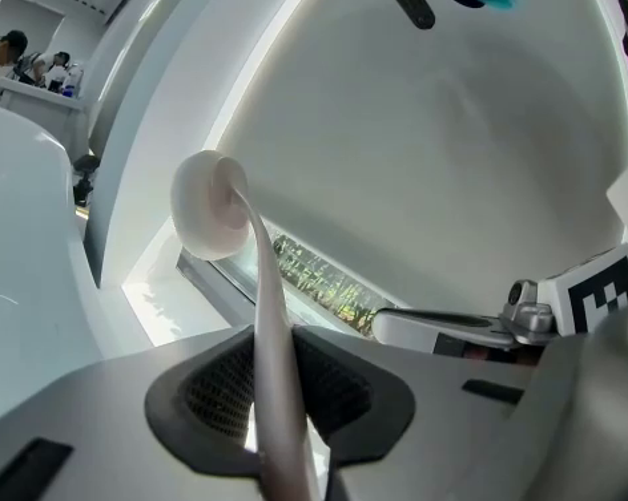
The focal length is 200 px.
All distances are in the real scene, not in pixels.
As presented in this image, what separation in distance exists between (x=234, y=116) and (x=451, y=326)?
494 millimetres

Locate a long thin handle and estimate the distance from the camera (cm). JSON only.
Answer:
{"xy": [280, 383], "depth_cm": 8.5}

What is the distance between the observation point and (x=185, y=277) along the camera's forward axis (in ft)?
1.77

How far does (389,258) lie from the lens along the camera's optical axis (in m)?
0.28

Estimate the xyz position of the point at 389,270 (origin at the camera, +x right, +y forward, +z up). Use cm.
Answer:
(10.3, 27.6, -2.8)

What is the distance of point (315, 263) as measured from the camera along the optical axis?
35.59 inches

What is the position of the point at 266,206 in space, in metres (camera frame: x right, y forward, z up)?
(-0.080, 0.333, 0.076)

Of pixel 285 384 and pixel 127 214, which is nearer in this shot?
pixel 285 384

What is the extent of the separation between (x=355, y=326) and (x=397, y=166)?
695 mm

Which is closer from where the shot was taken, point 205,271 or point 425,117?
point 425,117

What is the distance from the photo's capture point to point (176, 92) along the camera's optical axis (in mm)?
246

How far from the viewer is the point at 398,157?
27.1 cm

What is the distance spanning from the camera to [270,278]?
11.1 centimetres

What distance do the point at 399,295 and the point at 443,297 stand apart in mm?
60

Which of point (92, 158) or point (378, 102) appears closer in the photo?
point (378, 102)

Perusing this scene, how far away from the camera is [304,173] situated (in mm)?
314

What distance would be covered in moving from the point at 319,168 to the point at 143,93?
37.6cm

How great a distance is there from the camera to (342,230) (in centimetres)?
29.6
